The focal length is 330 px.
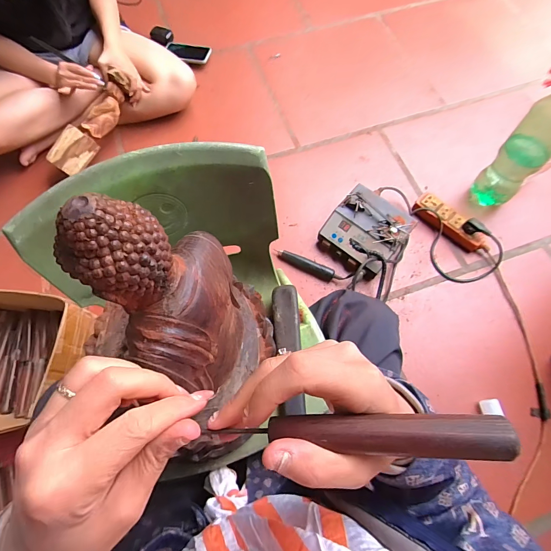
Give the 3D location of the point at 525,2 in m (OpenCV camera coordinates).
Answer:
(0.798, -0.869, 1.041)

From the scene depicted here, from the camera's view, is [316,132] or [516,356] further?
[316,132]

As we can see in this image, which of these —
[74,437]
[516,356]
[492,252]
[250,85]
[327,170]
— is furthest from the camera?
[250,85]

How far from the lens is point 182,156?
0.351 m

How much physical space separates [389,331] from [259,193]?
30.5cm

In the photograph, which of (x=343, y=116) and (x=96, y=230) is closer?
(x=96, y=230)

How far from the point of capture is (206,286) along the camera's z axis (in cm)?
23.2

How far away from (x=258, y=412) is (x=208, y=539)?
0.224 metres

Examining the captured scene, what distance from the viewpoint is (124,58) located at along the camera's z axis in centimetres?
85.0

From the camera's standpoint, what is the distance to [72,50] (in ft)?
3.064

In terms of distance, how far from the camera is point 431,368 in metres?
0.717

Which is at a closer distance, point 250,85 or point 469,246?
point 469,246

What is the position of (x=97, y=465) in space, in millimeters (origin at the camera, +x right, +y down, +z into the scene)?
(-81, 86, 148)

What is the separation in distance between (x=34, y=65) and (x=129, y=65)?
0.846 ft

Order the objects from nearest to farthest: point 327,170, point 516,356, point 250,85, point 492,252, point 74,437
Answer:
point 74,437 < point 516,356 < point 492,252 < point 327,170 < point 250,85

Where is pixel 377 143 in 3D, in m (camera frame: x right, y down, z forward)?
(0.292, -0.380, 0.940)

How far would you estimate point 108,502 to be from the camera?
0.162 m

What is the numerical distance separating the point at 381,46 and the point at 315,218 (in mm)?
691

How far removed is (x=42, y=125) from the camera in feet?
2.801

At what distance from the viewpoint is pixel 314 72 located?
104.3 centimetres

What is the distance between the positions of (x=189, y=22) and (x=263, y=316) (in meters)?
1.221

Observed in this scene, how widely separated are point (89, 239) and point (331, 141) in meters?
0.914

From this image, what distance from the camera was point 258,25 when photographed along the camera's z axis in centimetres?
114.7
